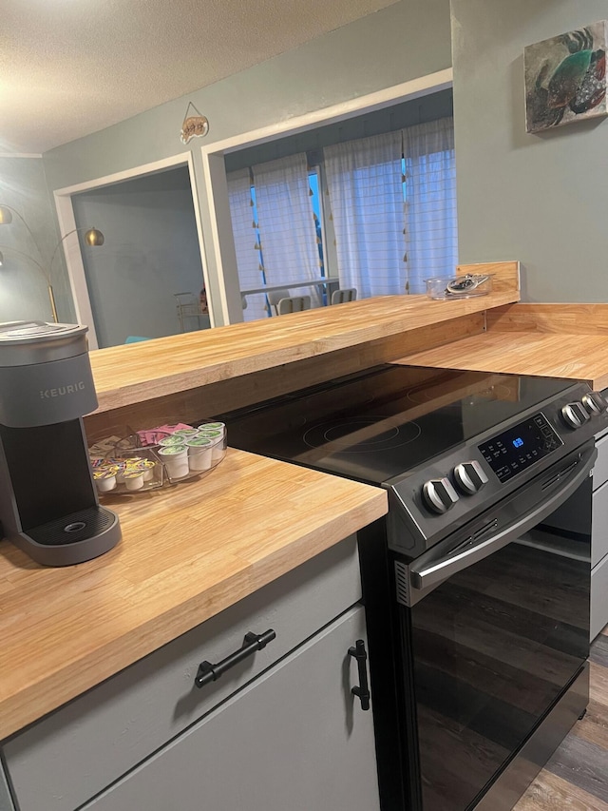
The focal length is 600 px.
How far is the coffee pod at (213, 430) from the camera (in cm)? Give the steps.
Opposite edges: (198, 426), (226, 429)
Physical size ≈ 5.7 cm
Apparent size = √((226 − 198)² + (429 − 426)²) = 28 px
Depth = focal length × physical size / apparent size = 600 × 5.7 / 28 = 122.1 cm
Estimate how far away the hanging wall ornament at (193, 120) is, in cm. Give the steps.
Opposite edges: (194, 104), (183, 144)
Physical size ≈ 27.5 cm
Apparent size = √((194 − 183)² + (144 − 104)²) = 41 px
Depth = focal length × physical size / apparent size = 600 × 27.5 / 41 = 402.4 cm
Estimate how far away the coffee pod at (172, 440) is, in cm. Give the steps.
Opposite edges: (159, 441), (182, 438)
Physical size ≈ 4.5 cm
Apparent size = √((182 − 159)² + (441 − 438)²) = 23 px
Depth = focal length × physical size / apparent size = 600 × 4.5 / 23 = 117.4 cm
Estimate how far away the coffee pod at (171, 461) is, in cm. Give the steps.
Opposite edges: (173, 445), (173, 481)
Physical size ≈ 6.5 cm
Apparent size = 481 − 445 = 36 px
Depth = focal length × physical size / apparent size = 600 × 6.5 / 36 = 108.3 cm
